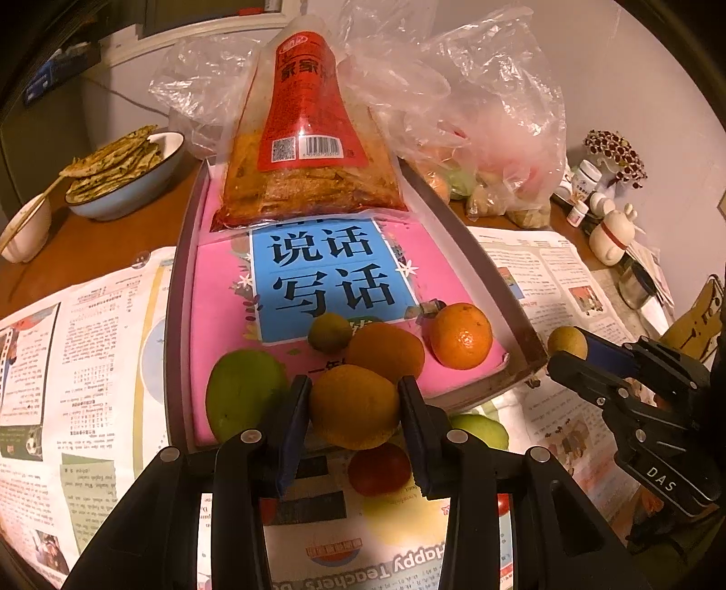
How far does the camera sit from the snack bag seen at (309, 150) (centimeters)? approximately 20.1 cm
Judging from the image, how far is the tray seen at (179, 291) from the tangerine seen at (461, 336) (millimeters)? approximately 180 mm
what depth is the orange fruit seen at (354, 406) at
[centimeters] approximately 9.9 cm
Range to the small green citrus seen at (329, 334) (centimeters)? approximately 16.1 cm
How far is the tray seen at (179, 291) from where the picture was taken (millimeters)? approximately 158 mm
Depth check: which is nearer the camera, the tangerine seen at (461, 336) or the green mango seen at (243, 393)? the green mango
